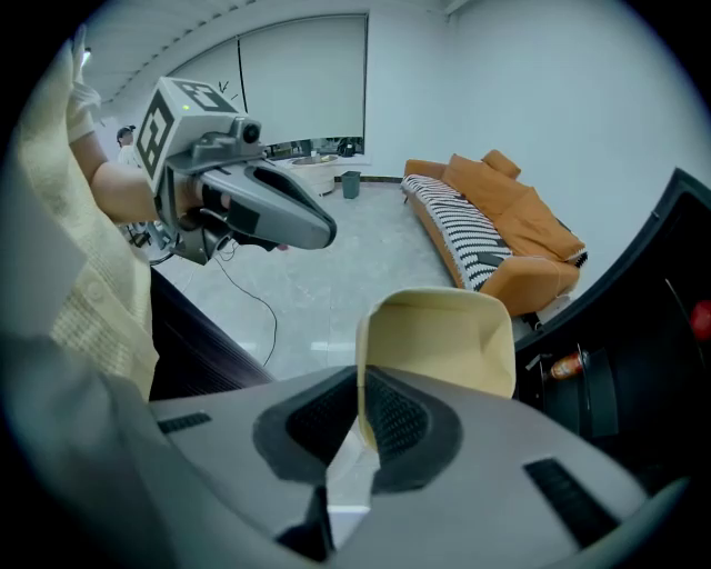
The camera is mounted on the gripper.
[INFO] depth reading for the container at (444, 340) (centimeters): 14.5
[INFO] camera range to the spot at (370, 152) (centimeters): 204.8
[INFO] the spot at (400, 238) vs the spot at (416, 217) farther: spot at (416, 217)
